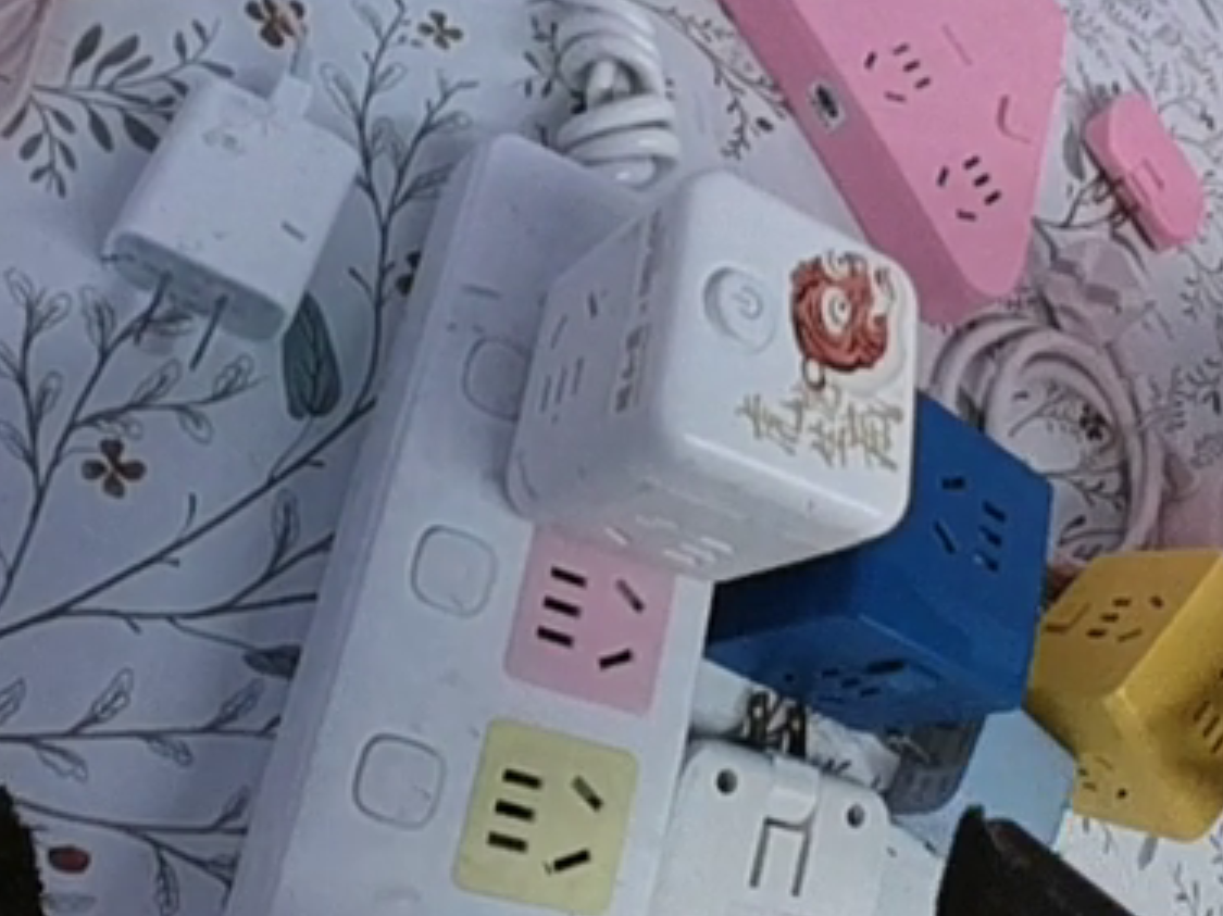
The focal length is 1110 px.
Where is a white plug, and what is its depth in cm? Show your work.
Pixel: (233, 203)
Opposite edges: (158, 150), (324, 240)
Apparent span = √((324 − 158)² + (240 − 150)²) = 189 px
Physical span ≈ 3.9 cm
Depth = focal length × physical span ÷ apparent span = 1110 × 3.9 ÷ 189 = 22.9 cm
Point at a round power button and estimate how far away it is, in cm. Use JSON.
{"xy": [735, 298], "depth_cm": 18.0}
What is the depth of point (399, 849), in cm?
18.5
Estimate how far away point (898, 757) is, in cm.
26.9
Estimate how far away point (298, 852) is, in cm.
17.8
